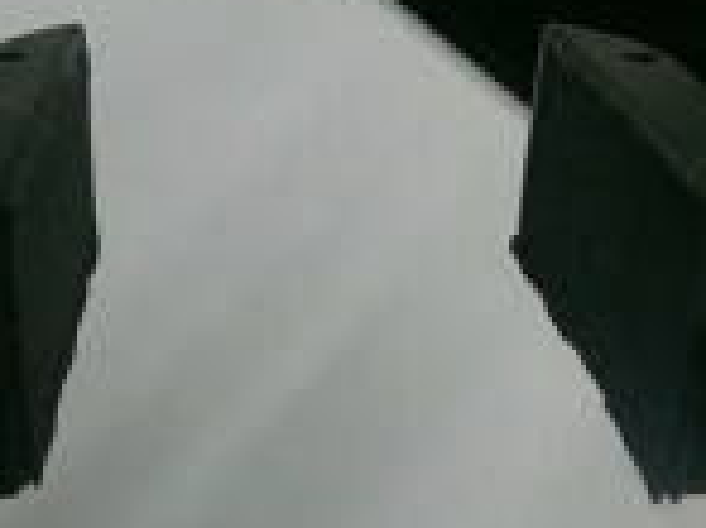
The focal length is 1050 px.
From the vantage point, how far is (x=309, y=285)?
0.176 m

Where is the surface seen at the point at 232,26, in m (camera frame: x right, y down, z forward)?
(-0.023, -0.045, 0.194)

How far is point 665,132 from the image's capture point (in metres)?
0.090

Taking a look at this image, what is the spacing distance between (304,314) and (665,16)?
0.339ft

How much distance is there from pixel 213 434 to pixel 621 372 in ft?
0.264

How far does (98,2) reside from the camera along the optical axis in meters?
0.188

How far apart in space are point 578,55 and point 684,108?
0.041 ft

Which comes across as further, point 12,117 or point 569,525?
point 569,525

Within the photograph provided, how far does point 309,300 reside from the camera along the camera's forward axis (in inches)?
6.88

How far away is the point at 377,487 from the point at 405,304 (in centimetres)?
3.1

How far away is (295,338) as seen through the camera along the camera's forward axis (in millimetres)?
172

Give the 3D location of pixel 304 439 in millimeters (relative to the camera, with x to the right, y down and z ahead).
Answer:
(-8, 27, 165)

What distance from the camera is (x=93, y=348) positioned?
0.531 ft

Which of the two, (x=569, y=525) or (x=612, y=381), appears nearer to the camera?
(x=612, y=381)

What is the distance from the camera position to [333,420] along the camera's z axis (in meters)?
0.168

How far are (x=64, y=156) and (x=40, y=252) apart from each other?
13mm

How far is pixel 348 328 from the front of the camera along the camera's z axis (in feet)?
0.572

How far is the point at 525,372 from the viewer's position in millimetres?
179

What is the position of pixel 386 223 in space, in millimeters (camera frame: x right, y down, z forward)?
(5, -7, 185)

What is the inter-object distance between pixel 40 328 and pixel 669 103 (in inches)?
2.30

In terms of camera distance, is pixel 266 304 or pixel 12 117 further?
pixel 266 304
